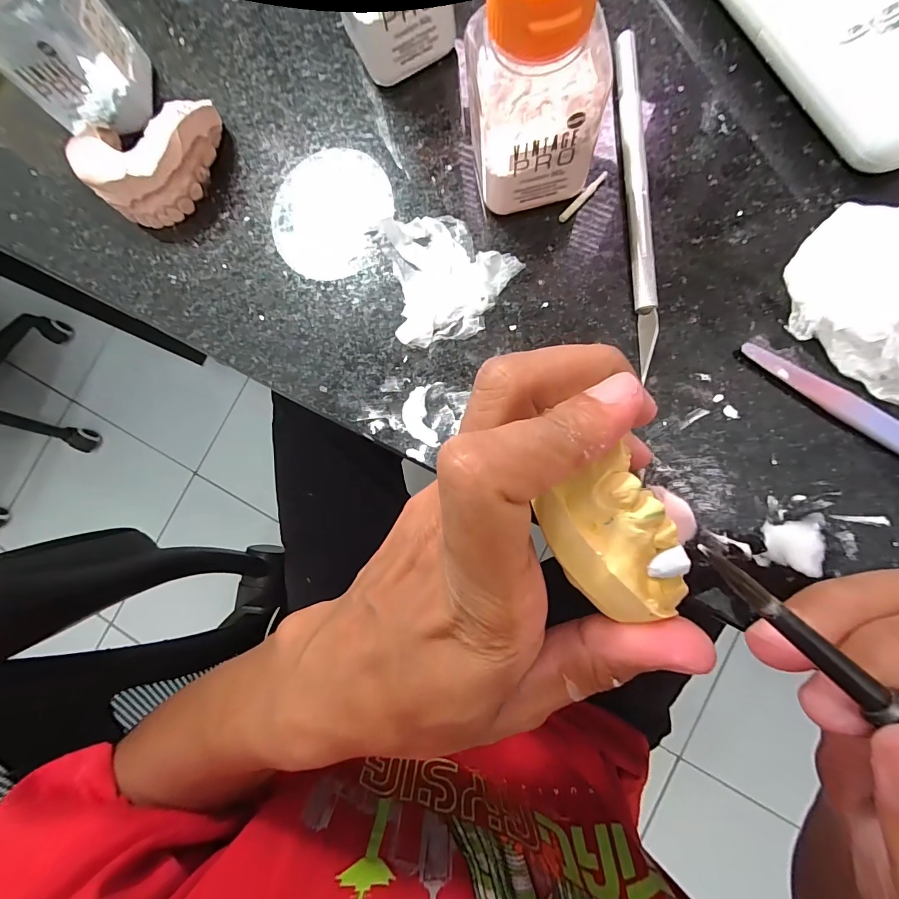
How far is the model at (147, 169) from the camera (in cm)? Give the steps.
Edge pixels: (65, 151), (218, 151)
Physical span across the line of sight ≈ 6.6 cm
Span in pixels = 218 − 65 = 153 px
Focal length ≈ 420 px
Depth = focal length × physical span / span in pixels = 420 × 6.6 / 153 = 18.1 cm
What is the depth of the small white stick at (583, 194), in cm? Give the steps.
Edge pixels: (607, 172), (559, 222)
Physical span across the line of sight ≈ 2.8 cm
Span in pixels = √((607 − 559)² + (222 − 172)²) = 69 px
Depth = focal length × physical span / span in pixels = 420 × 2.8 / 69 = 17.0 cm
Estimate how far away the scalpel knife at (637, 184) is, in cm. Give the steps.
Edge pixels: (624, 30), (650, 364)
Physical span across the line of sight ≈ 13.1 cm
Span in pixels = √((650 − 624)² + (364 − 30)²) = 335 px
Depth = focal length × physical span / span in pixels = 420 × 13.1 / 335 = 16.4 cm
